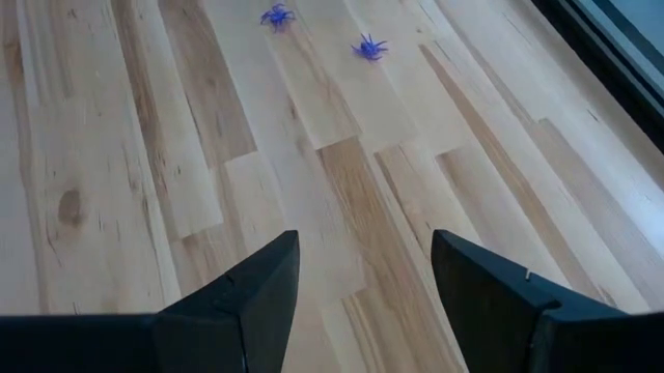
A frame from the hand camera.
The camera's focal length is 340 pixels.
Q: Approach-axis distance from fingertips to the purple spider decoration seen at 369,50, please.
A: Approx. 25 cm.
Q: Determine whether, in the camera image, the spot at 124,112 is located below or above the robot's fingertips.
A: Above.
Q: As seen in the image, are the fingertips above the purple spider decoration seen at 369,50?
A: No.
